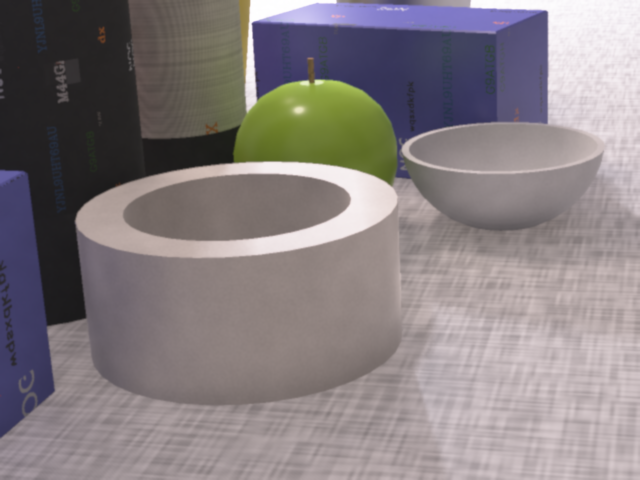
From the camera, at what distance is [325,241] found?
0.40m

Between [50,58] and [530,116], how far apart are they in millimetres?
267

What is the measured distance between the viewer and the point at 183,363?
40.5 cm

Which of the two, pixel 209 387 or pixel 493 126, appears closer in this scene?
pixel 209 387

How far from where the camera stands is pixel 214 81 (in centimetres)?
56.8

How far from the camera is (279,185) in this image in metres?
0.48

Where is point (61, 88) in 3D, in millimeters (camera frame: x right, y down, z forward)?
(-88, -52, 454)

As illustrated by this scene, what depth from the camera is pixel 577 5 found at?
1.10m

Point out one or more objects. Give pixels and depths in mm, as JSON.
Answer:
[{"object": "bowl", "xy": [503, 190], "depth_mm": 524}]

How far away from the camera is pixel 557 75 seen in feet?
2.76

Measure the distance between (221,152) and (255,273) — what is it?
192mm

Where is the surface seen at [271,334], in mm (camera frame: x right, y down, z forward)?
(-15, 29, 401)

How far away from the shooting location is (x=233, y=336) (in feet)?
1.31

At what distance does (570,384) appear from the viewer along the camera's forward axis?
408 millimetres

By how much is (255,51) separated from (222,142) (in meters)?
0.10

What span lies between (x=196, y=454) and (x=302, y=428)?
3.3cm

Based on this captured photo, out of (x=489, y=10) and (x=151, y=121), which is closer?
(x=151, y=121)

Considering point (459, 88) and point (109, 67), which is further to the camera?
point (459, 88)
